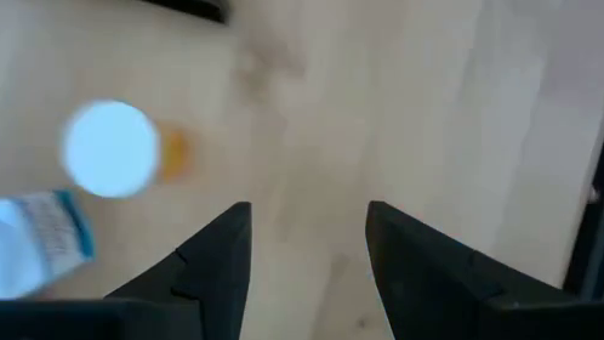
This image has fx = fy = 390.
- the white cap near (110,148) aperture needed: 47 millimeters
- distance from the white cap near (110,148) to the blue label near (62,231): 71 millimeters
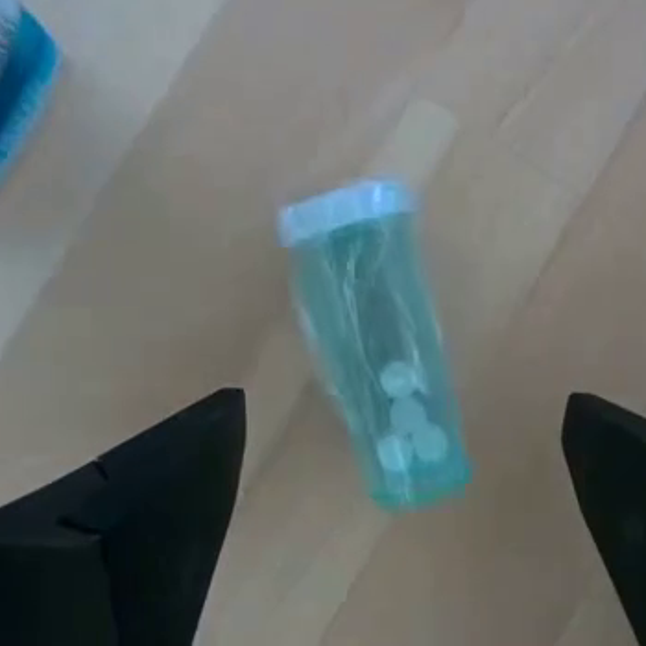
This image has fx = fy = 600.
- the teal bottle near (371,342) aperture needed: 28 millimeters
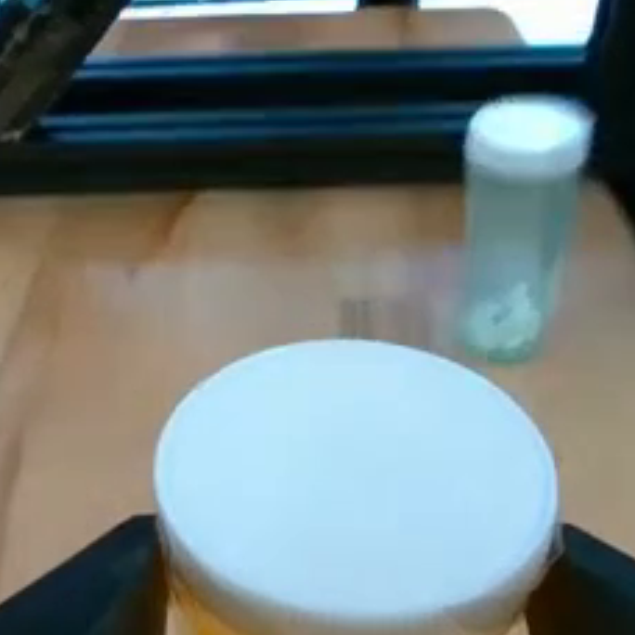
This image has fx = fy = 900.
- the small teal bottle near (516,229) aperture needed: 25 millimeters
